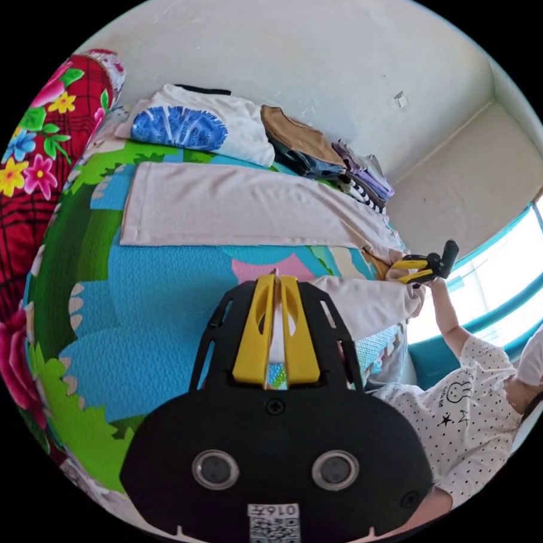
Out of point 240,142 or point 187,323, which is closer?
point 187,323

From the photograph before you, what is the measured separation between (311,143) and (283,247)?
497mm

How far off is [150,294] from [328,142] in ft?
3.591

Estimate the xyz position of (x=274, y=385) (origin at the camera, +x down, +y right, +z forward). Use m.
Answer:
(0.138, 0.002, 0.177)

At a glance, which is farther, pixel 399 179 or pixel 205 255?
pixel 399 179

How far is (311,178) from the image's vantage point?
56.1 cm

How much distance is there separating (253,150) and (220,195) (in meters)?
0.193

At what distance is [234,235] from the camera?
249 mm

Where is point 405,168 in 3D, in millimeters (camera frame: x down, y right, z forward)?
(-1018, 1309, 1143)

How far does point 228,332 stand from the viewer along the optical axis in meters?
0.077

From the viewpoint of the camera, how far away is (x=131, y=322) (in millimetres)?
129

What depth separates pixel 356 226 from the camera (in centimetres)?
48.8

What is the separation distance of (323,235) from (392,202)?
1.671m

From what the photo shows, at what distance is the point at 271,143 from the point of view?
47.2 cm

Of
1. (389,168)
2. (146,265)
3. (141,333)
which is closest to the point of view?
(141,333)

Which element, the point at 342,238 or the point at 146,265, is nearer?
the point at 146,265

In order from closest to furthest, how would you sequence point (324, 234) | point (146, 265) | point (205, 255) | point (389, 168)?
point (146, 265), point (205, 255), point (324, 234), point (389, 168)

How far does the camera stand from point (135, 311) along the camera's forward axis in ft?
0.446

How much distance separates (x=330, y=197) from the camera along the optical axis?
20.45 inches

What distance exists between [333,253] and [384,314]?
19.4 centimetres

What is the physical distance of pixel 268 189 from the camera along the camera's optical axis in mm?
362

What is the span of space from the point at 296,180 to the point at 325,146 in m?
0.316

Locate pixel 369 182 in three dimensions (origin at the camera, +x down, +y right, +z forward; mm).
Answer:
(-432, 472, 664)
